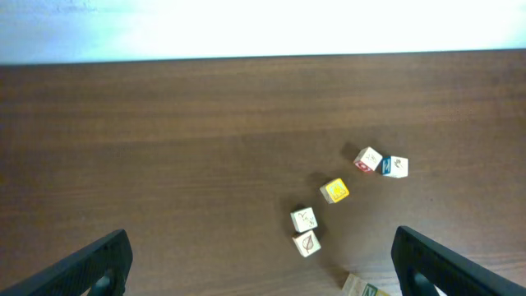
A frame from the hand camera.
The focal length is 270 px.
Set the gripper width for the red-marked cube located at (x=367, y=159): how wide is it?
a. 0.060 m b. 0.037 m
b.
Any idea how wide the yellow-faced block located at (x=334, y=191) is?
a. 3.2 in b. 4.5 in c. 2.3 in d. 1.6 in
d.
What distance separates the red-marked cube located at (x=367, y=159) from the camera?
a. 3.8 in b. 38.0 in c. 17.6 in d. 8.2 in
c.
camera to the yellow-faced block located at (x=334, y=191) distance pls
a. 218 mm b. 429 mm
b.
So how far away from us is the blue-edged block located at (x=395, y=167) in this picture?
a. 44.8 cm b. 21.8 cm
a.
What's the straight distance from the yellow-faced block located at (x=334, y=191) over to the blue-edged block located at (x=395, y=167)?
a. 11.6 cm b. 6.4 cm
a.
